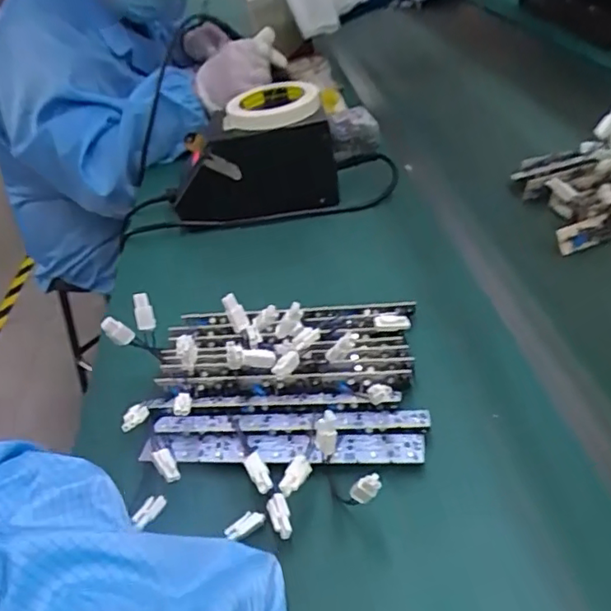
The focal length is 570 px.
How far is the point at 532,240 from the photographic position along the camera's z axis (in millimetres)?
578

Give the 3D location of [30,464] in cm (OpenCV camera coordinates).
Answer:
(-15.7, 9.0, 32.7)

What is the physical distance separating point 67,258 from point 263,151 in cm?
65.7

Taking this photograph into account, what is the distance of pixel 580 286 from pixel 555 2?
3.055 feet

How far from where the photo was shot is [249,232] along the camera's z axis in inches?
26.25

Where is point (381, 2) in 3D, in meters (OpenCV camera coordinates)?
(0.141, -0.560, 1.057)

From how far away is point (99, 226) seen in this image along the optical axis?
102.8 cm

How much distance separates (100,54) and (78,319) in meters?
0.81

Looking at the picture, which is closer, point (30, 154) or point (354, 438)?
point (354, 438)

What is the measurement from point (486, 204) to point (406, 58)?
0.51 meters

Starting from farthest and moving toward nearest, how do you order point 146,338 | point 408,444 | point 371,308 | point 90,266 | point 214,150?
point 90,266 > point 214,150 > point 371,308 > point 146,338 > point 408,444

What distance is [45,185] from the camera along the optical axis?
101.8cm

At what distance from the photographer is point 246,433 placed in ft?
1.29

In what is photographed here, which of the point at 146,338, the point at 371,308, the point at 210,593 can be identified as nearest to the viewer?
the point at 210,593

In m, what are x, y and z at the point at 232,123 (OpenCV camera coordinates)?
(-0.079, -0.198, 0.624)

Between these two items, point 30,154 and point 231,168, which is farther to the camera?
point 30,154

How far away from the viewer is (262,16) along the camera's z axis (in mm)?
1179

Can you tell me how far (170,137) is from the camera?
0.82m

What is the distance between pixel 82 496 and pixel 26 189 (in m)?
0.94

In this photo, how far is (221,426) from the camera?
400 mm

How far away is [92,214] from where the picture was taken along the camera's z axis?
100.6 cm

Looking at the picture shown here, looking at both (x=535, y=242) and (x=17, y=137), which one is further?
(x=17, y=137)

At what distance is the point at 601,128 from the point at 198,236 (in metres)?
0.44
